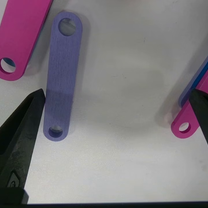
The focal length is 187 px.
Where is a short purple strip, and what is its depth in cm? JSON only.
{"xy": [61, 78], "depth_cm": 12.2}
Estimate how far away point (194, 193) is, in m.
0.186
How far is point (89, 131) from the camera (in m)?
0.144
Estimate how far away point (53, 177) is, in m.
0.157
